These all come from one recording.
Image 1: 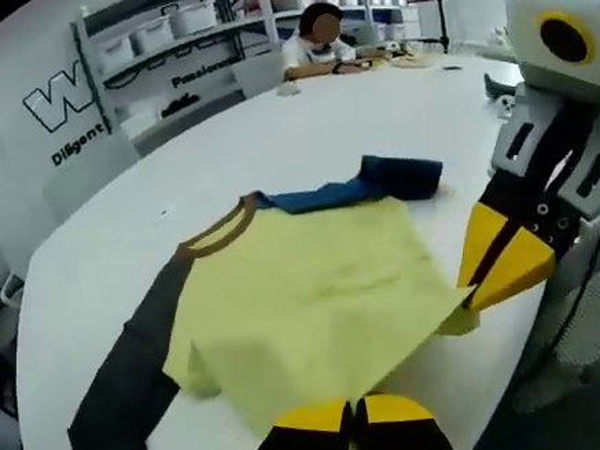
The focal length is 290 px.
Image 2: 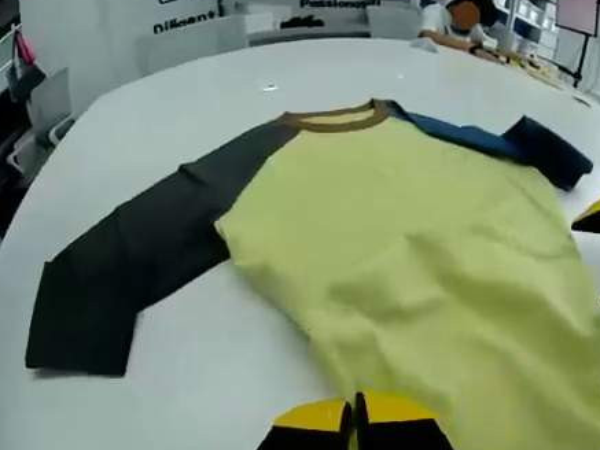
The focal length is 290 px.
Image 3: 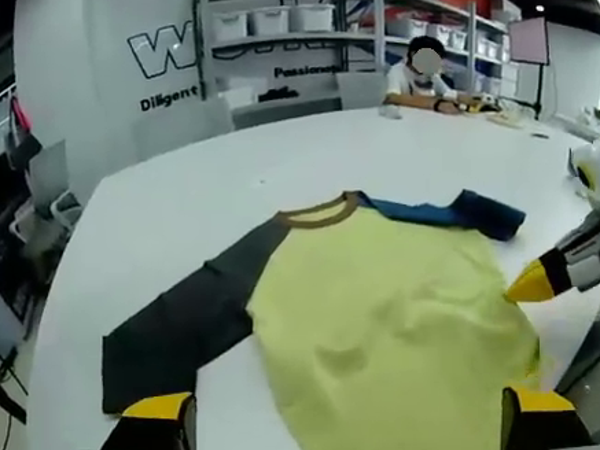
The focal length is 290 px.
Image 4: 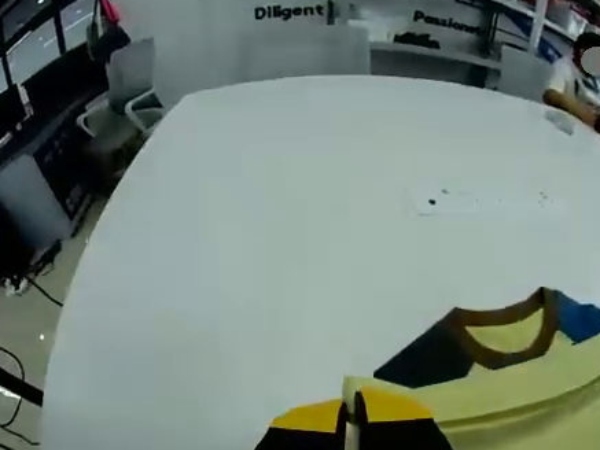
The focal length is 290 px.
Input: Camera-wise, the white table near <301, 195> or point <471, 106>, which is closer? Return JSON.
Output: {"estimate": "white table near <301, 195>"}
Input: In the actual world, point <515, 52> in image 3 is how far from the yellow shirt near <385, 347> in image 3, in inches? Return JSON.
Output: {"estimate_in": 99}
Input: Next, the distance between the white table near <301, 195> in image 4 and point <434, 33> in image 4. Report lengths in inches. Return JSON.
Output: {"estimate_in": 103}
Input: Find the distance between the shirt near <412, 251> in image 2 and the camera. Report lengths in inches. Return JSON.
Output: {"estimate_in": 7}
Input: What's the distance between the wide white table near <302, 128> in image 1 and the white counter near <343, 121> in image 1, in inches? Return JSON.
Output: {"estimate_in": 4}
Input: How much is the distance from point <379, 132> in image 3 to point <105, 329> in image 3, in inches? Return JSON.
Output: {"estimate_in": 35}
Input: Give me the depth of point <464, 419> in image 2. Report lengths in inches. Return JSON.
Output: {"estimate_in": 4}
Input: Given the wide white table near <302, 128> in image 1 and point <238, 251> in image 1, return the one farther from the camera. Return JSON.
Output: {"estimate": "wide white table near <302, 128> in image 1"}
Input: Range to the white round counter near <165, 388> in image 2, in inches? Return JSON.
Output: {"estimate_in": 5}
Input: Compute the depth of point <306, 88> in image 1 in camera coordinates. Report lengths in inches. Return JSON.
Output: {"estimate_in": 43}
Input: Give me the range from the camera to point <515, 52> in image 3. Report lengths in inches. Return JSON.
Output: {"estimate_in": 59}
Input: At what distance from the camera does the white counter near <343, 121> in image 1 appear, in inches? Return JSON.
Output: {"estimate_in": 26}
